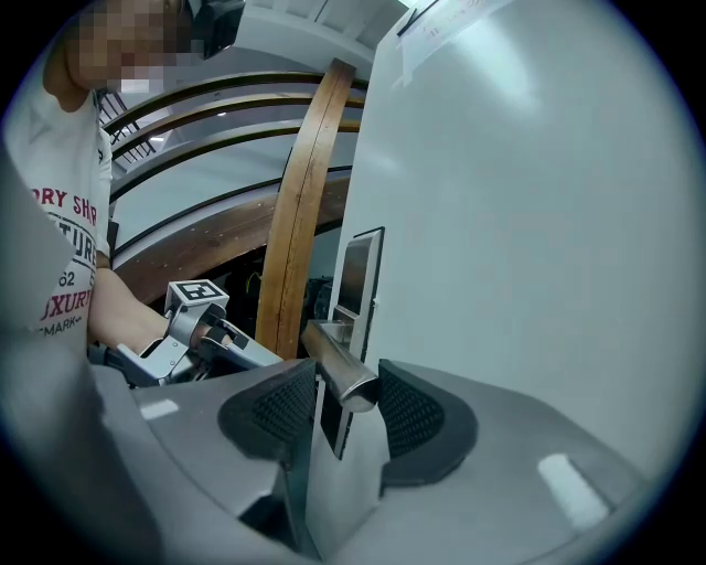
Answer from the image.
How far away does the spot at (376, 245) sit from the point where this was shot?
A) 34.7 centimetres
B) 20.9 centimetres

B

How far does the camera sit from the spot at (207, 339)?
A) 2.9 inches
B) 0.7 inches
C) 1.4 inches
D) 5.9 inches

D

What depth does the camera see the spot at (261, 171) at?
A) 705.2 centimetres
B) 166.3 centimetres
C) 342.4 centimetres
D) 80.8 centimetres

B

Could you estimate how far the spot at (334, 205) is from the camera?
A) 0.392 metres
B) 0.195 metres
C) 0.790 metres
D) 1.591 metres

C

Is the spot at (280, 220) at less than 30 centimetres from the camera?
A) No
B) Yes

A

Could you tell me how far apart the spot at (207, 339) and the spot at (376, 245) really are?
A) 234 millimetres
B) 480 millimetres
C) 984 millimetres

A

